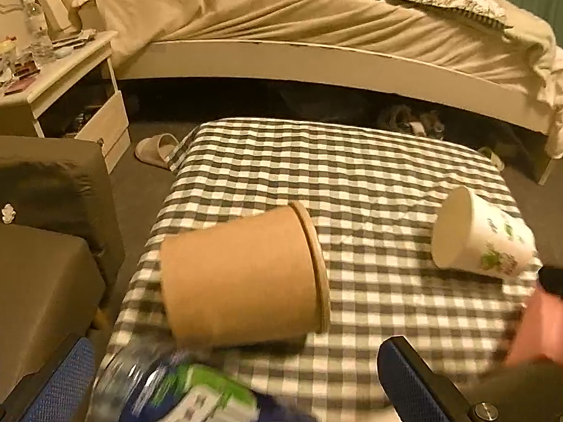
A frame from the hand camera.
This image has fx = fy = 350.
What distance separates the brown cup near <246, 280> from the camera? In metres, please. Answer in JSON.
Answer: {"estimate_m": 0.183}
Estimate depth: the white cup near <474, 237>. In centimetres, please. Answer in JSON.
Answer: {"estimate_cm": 21.5}
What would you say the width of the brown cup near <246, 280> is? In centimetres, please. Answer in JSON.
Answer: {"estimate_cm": 8.8}
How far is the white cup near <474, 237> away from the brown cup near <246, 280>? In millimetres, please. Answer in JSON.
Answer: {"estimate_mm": 178}
